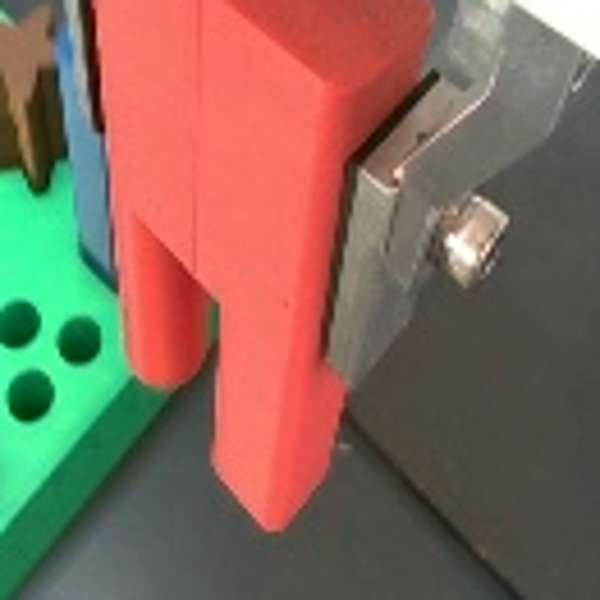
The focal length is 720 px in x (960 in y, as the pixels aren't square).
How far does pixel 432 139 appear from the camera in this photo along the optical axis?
0.105 metres

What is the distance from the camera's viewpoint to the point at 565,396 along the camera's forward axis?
348 mm

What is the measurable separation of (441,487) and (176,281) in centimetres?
23.7

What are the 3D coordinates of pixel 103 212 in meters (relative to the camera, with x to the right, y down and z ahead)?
(-0.090, -0.030, 0.318)

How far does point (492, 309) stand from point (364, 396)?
0.072m

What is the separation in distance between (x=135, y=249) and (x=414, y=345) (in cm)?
23.3

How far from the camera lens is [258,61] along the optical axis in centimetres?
10.8

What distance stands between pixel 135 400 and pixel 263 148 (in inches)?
9.84

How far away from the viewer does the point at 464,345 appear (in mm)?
364

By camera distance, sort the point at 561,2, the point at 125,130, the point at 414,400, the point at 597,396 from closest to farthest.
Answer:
the point at 561,2, the point at 125,130, the point at 597,396, the point at 414,400

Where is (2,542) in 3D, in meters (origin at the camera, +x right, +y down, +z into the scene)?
(-0.129, 0.079, 0.293)

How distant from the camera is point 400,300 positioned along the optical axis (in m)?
0.128

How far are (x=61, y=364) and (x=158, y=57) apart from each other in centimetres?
22.7

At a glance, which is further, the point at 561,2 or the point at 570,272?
the point at 570,272

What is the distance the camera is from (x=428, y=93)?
0.366ft

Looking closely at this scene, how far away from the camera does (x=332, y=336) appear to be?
13.2 centimetres

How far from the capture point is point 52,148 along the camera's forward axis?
375mm

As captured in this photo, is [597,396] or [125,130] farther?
[597,396]

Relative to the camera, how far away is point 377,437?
0.383 meters

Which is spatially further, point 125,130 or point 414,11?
point 125,130

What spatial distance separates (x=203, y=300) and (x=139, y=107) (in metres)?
0.053

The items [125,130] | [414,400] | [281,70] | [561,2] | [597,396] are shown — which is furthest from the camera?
[414,400]

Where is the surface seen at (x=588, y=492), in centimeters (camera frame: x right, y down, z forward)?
(13.1, 6.7, 34.5)
